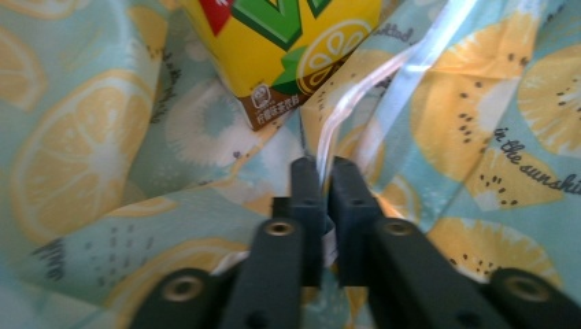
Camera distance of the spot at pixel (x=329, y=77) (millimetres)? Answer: 119mm
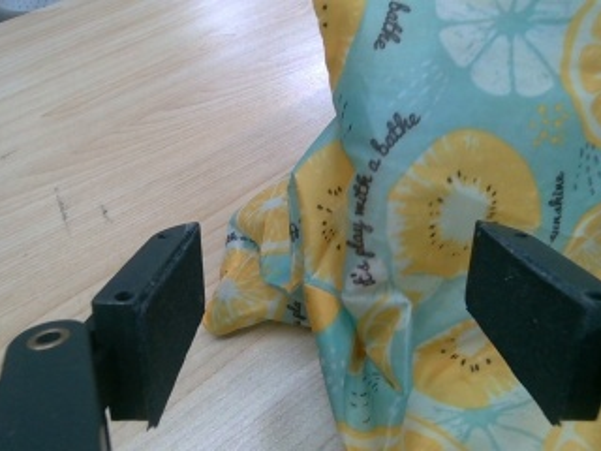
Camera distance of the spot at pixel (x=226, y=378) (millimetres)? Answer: 165mm
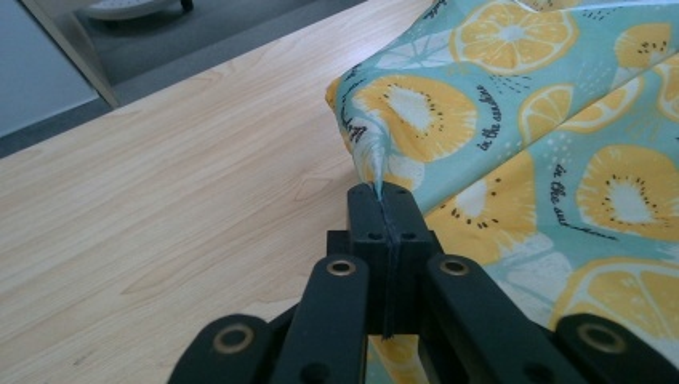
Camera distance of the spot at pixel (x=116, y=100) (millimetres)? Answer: 1180mm
